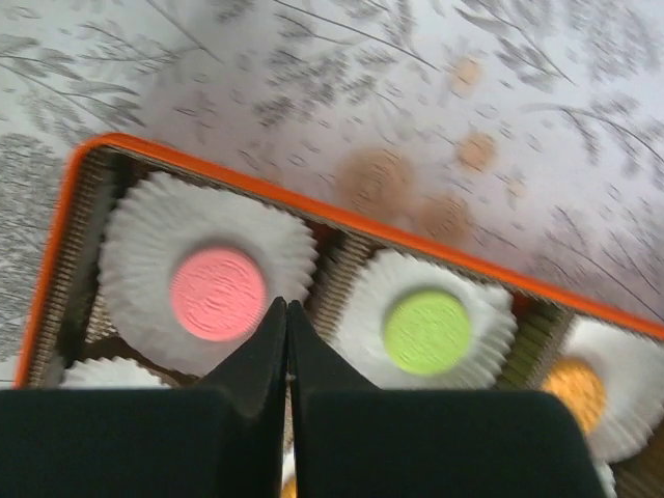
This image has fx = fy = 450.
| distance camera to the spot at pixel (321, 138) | 8 inches. |
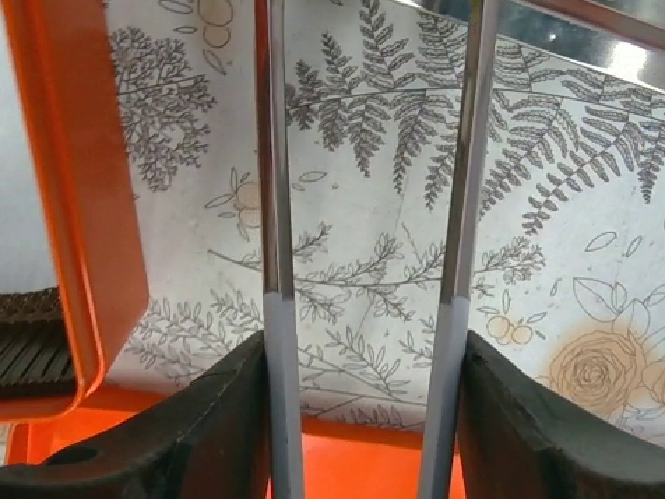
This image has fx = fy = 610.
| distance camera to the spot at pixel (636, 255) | 9 inches. |
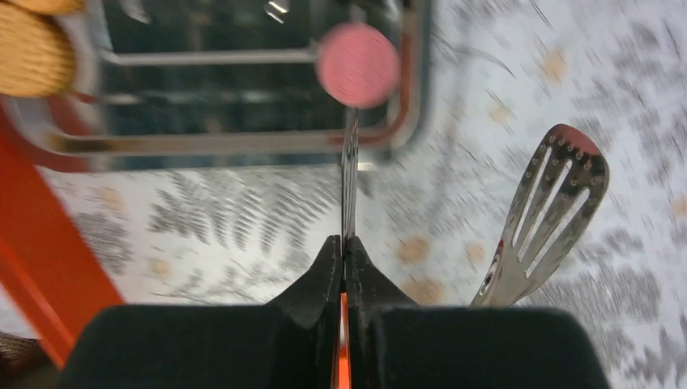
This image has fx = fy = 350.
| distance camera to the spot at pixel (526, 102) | 9 inches. |
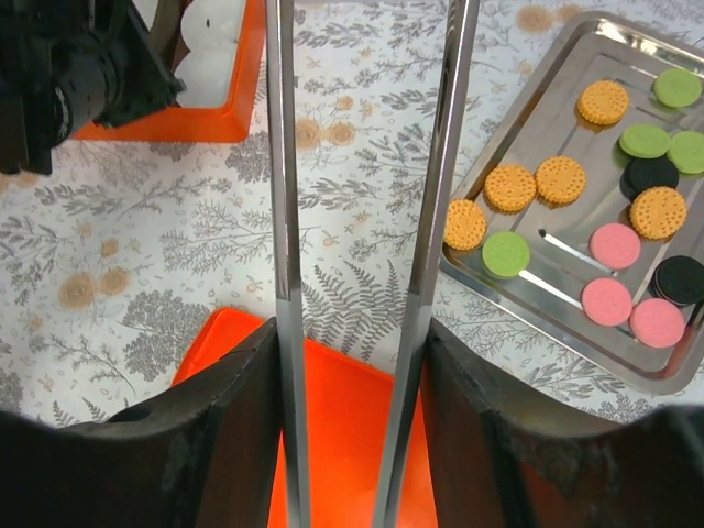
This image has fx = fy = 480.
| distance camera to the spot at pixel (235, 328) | 18 inches. |
